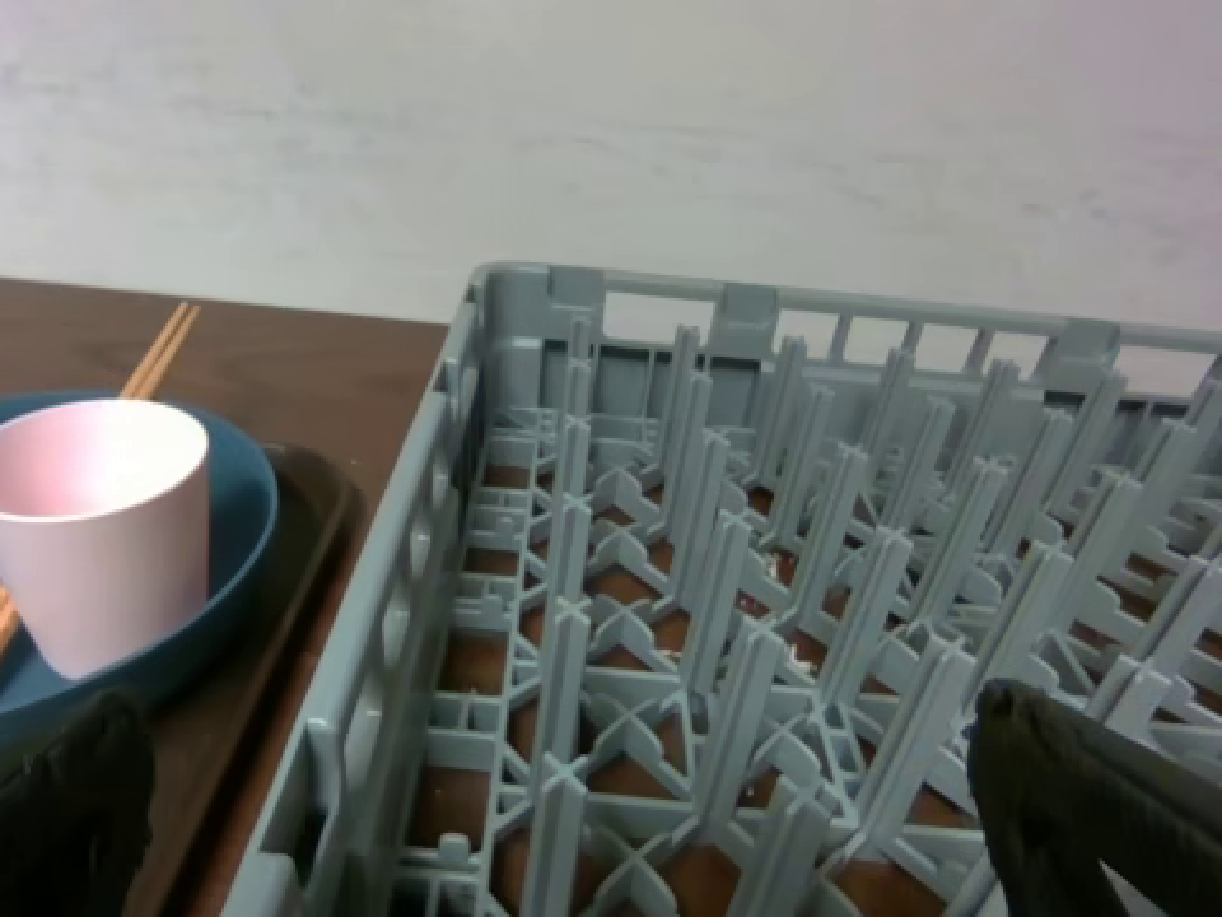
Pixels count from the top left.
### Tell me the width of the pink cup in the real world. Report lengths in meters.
Probably around 0.072 m.

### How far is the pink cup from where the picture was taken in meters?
The pink cup sits about 0.306 m away.

